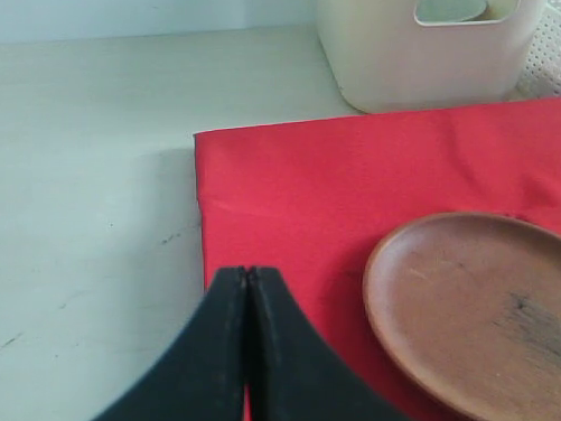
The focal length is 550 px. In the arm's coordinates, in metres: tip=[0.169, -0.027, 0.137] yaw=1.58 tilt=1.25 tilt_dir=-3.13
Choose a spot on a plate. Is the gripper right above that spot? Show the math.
Plate: pixel (494, 320)
Spot straight below the gripper: below the image
Error right in the image ≈ 0.126 m
Error up in the image ≈ 0.101 m
Image right, in the arm's axes = (cos(yaw), sin(yaw)) = (cos(1.58), sin(1.58)) = (-0.009, 1.000)
Image up, in the arm's axes = (-sin(yaw), cos(yaw)) = (-1.000, -0.009)
Move = error right * image right + error up * image up = 0.126 * (-0.009, 1.000) + 0.101 * (-1.000, -0.009) = (-0.102, 0.125) m
New position = tip + move = (0.169, -0.027) + (-0.102, 0.125) = (0.067, 0.098) m
Length of the move = sqrt((-0.102)^2 + 0.125^2) = 0.161 m
Lined up (within 0.02 m)? 0.161 >= 0.02, so no
